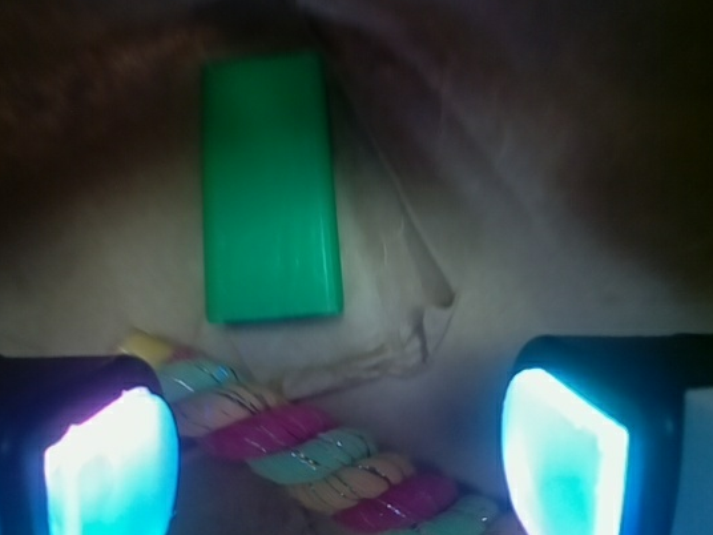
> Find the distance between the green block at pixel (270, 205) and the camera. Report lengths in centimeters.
Around 9.7 centimeters.
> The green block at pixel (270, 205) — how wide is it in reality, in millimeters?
29 millimeters or so.
